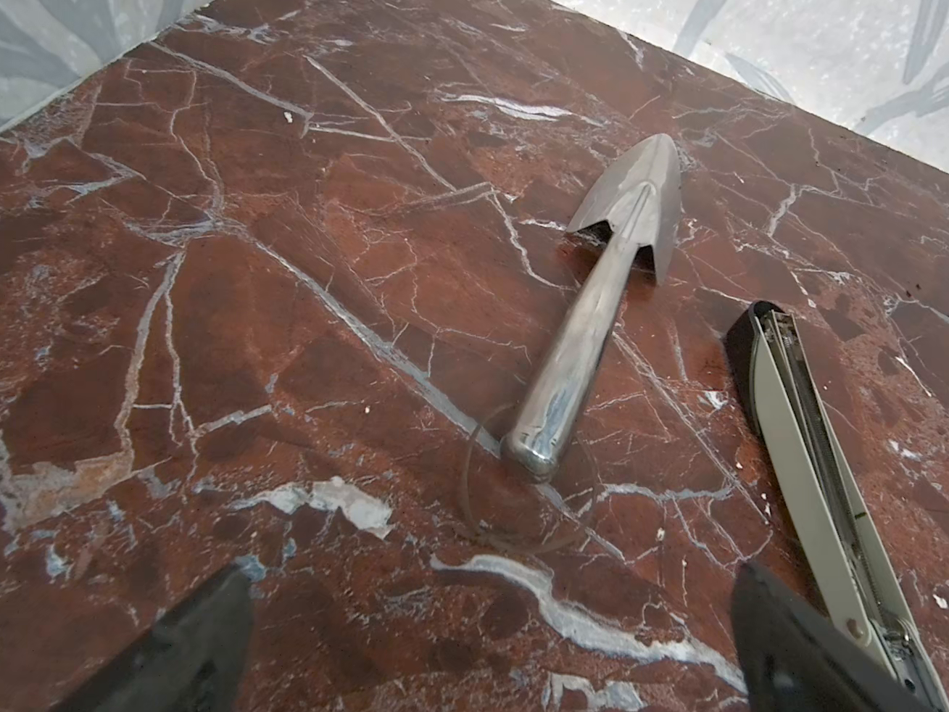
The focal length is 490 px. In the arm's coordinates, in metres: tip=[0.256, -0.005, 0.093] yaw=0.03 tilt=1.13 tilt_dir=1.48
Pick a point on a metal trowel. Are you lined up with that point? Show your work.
Metal trowel: pixel (633, 195)
Spot straight below the gripper: (416, 646)
Error right in the picture ≈ 0.106 m
Error up in the picture ≈ 0.207 m
Picture right, in the arm's axes = (cos(yaw), sin(yaw)) = (cos(0.03), sin(0.03)) = (1.000, 0.030)
Picture up, in the arm's axes = (-sin(yaw), cos(yaw)) = (-0.030, 1.000)
Move = error right × picture right + error up × picture up = 0.106 × (1.000, 0.030) + 0.207 × (-0.030, 1.000) = (0.100, 0.210) m
New position = tip + move = (0.256, -0.005) + (0.100, 0.210) = (0.356, 0.205) m
Length of the move = √(0.100² + 0.210²) = 0.233 m
Lined up (within 0.02 m)? 0.233 ≥ 0.02, so no
